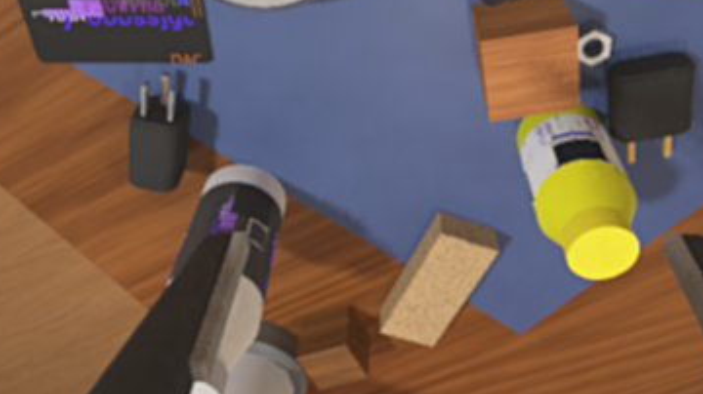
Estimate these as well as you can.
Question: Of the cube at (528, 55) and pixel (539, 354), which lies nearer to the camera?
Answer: The cube at (528, 55) is nearer.

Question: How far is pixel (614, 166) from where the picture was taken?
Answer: 286 millimetres.

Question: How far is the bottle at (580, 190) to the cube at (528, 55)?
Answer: It comes to 63 millimetres.

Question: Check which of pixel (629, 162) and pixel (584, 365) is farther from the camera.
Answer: Pixel (584, 365) is the more distant one.

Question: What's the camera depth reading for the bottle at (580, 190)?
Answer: Roughly 277 millimetres.

